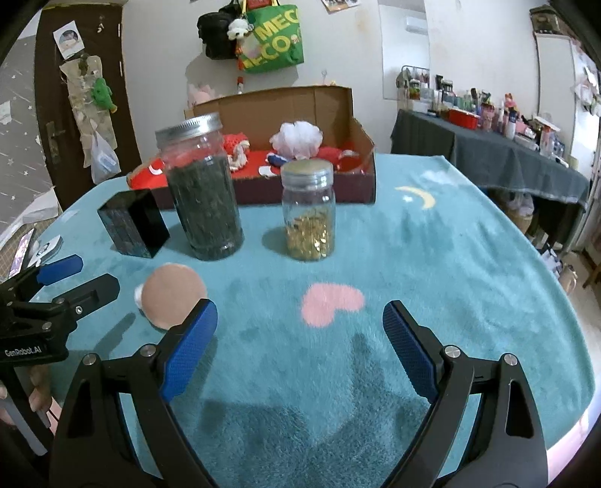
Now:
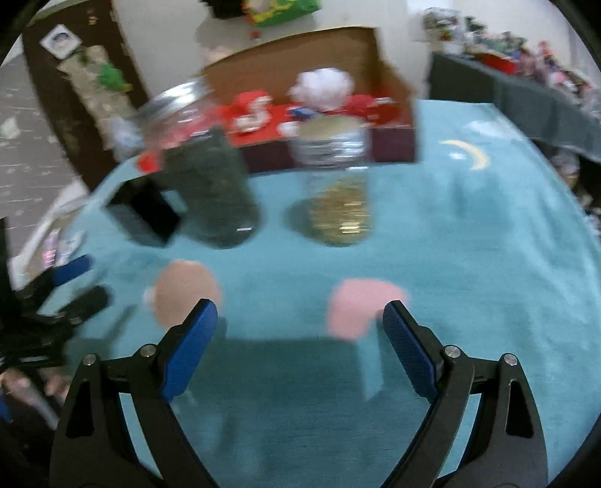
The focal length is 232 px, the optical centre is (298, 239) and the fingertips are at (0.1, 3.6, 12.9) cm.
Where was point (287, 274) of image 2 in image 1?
[266, 282]
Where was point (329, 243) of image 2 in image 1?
[300, 259]
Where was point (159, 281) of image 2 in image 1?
[149, 284]
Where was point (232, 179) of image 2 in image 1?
[227, 200]
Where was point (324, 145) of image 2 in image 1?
[306, 177]
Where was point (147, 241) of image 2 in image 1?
[132, 250]
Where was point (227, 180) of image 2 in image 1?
[223, 201]
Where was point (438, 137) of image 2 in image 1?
[393, 184]
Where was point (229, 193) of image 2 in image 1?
[224, 211]
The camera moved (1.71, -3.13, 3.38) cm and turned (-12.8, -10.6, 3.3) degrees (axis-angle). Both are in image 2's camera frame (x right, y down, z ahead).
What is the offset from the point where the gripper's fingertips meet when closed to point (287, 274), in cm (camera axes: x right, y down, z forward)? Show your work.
In image 1: (266, 282)
Lens distortion: small
With the camera's turn undone = (266, 282) rotated by (12.8, 10.6, -3.3) degrees = (310, 230)
Parallax in y = 230 − 274 = -44 px
Pixels from centre = 230 − 239 = -9 px
Depth = (focal length × move down − pixels from centre × move ahead) / parallax = (232 × (-3.13) − (-9) × 3.38) / (-44) = (-726.16 − (-30.42)) / (-44) = -695.74 / (-44) = 15.8 cm
Right of the camera = (x − centre x) × depth / focal length = (287 − 298) × 15.8 / 232 = -0.7 cm
Down from the camera = (y − centre y) × depth / focal length = (274 − 239) × 15.8 / 232 = 2.4 cm
From the fingertips = (right, down, depth) − fingertips = (-0.7, 2.4, 15.8) − (0.1, 3.6, 12.9) = (-0.8, -1.2, 2.9) cm
Between the fingers? no
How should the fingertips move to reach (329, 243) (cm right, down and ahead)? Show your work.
In image 1: (300, 259)
Lens distortion: small
With the camera's turn undone = (300, 259) rotated by (12.8, 10.6, -3.3) degrees = (343, 205)
Parallax in y = 205 − 243 = -38 px
Pixels from centre = 205 − 239 = -34 px
Depth = (focal length × move down − pixels from centre × move ahead) / parallax = (232 × (-3.13) − (-34) × 3.38) / (-38) = (-726.16 − (-114.92)) / (-38) = -611.24 / (-38) = 16.1 cm
Right of the camera = (x − centre x) × depth / focal length = (329 − 298) × 16.1 / 232 = 2.2 cm
Down from the camera = (y − centre y) × depth / focal length = (243 − 239) × 16.1 / 232 = 0.3 cm
From the fingertips = (right, down, depth) − fingertips = (2.2, 0.3, 16.1) − (0.1, 3.6, 12.9) = (2.1, -3.3, 3.2) cm
Between the fingers? no
